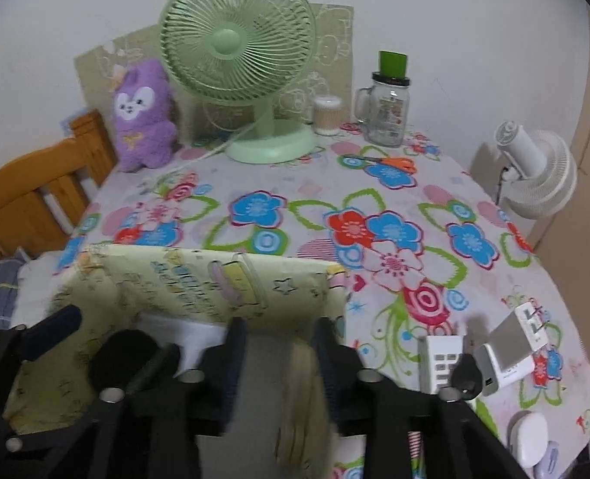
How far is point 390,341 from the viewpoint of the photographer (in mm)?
208

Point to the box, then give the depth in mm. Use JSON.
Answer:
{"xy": [212, 282], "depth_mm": 165}

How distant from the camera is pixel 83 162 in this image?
452 millimetres

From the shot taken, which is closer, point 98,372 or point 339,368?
point 339,368

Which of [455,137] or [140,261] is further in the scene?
[455,137]

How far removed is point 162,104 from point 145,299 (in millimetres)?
387

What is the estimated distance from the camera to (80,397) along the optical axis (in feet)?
0.413

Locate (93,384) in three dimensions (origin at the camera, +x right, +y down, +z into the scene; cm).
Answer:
(-15.6, 11.1, 14.0)

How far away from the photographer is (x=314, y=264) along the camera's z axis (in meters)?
0.148

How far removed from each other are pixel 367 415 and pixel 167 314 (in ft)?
0.631

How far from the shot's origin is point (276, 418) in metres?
0.161

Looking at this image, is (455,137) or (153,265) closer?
(153,265)

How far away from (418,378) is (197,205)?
0.336m

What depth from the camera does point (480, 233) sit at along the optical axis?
30.2 cm

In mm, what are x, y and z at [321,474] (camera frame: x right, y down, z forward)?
(13, 92, 74)

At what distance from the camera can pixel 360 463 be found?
0.137 meters

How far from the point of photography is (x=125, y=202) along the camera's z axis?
37.6 cm

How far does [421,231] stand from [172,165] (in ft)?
1.415
